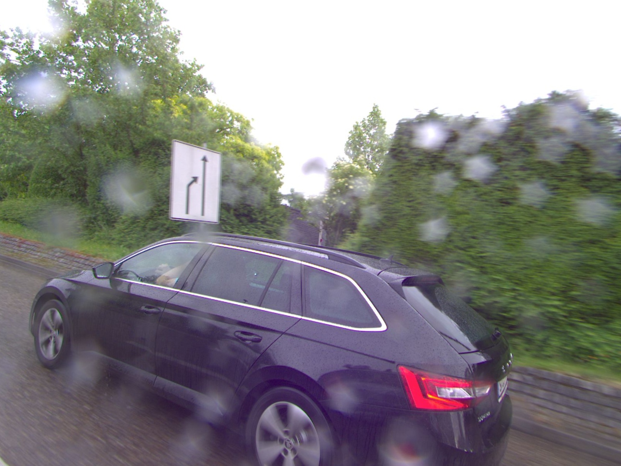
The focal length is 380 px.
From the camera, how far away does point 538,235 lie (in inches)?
201

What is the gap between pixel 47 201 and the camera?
1490 cm

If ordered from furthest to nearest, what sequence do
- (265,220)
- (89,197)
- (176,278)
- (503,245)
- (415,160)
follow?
(89,197) > (265,220) > (415,160) > (503,245) > (176,278)

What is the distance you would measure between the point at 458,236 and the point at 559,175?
5.41ft

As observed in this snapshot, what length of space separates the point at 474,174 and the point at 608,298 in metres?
2.44

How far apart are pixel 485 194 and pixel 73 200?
1643 cm

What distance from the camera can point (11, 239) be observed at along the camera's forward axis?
1163cm

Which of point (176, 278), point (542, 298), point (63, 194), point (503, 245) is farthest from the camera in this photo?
point (63, 194)

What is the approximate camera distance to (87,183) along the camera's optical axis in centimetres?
1250

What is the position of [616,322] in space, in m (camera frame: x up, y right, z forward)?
(-1.12, 3.97, 4.75)

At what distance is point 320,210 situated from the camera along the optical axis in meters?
15.3

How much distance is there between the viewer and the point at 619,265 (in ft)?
15.2

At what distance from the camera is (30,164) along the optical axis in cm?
1826

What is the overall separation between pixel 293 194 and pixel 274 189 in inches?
45.3

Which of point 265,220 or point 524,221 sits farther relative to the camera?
point 265,220

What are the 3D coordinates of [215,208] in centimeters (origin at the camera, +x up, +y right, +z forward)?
(53, -217, 888)

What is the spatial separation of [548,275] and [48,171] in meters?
18.1

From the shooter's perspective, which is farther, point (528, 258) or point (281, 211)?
point (281, 211)

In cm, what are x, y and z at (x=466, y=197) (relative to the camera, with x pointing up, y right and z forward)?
(52, 239, 577)

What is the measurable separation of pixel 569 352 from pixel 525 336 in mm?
541

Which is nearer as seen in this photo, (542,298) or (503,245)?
(542,298)

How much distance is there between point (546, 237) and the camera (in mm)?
5024

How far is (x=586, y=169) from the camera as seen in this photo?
5.35 m
